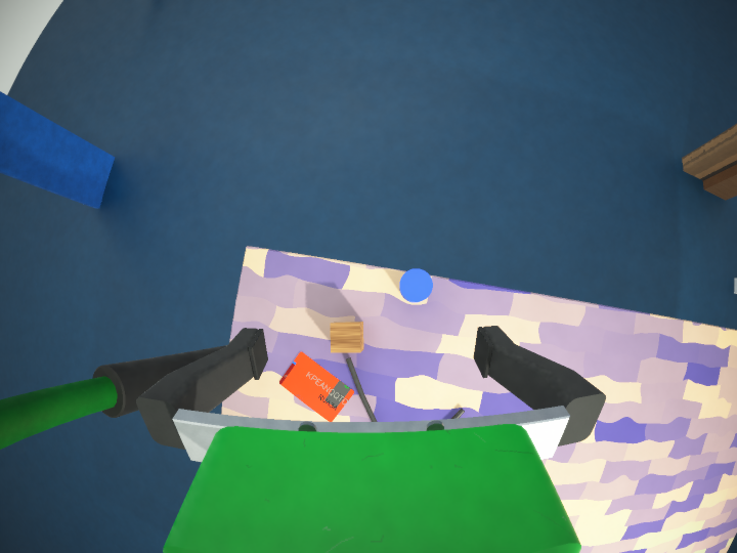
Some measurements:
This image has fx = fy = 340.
Which one's further back, the cylinder at pixel (x=416, y=285) or point (x=620, y=2)?
[A] the cylinder at pixel (x=416, y=285) [B] point (x=620, y=2)
Answer: [B] point (x=620, y=2)
At what distance from the camera does the block at pixel (x=346, y=337) appear?
[A] 0.09 metres [B] 0.24 metres [C] 0.15 metres [D] 0.39 metres
Answer: [D] 0.39 metres
Depth ordering question: point (x=333, y=1) in front of the card at pixel (x=316, y=387) relative to the camera?
[A] Yes [B] No
Answer: [B] No
